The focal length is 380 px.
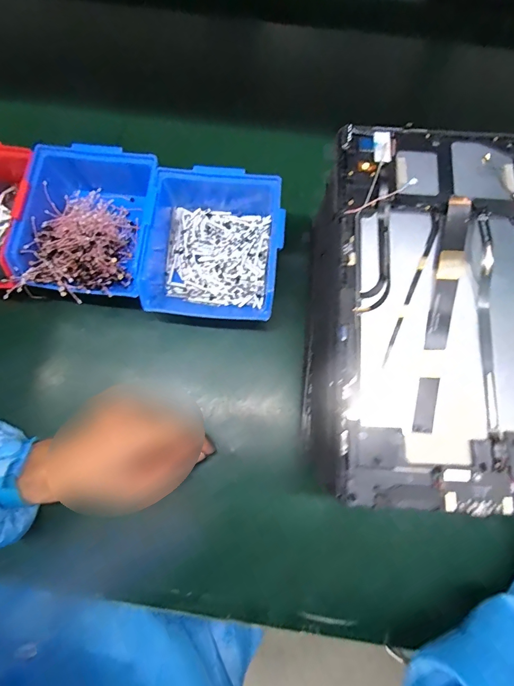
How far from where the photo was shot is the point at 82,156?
0.37 meters

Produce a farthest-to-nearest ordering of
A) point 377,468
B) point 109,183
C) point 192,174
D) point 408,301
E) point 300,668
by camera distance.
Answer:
point 300,668 > point 109,183 > point 192,174 > point 408,301 > point 377,468

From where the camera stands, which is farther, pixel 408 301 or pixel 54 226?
pixel 54 226

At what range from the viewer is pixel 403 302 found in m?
0.24

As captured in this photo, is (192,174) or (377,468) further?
(192,174)

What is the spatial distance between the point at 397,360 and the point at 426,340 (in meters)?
0.02

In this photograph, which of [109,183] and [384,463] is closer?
[384,463]

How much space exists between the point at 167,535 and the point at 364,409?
9.85 inches

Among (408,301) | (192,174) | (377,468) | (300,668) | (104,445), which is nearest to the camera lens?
(377,468)

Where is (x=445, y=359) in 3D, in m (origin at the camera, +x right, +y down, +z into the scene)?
(0.114, 0.010, 0.228)

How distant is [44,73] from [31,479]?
74.9cm

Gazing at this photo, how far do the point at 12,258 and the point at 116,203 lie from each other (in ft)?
0.40

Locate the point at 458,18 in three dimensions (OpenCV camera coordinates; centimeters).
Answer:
(27.6, -44.5, 51.6)

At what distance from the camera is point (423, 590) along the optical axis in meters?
0.33

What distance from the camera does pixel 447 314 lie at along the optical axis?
0.761 feet

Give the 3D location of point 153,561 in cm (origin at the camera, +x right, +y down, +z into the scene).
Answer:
(-9.6, 20.4, 35.1)

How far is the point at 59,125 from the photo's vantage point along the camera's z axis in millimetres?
547

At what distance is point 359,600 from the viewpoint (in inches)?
13.22

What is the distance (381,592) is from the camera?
337 mm

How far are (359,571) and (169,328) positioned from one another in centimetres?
29.5

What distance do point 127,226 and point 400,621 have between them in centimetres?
46.2

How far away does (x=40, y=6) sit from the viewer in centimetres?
56.0

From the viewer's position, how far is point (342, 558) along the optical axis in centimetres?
35.1
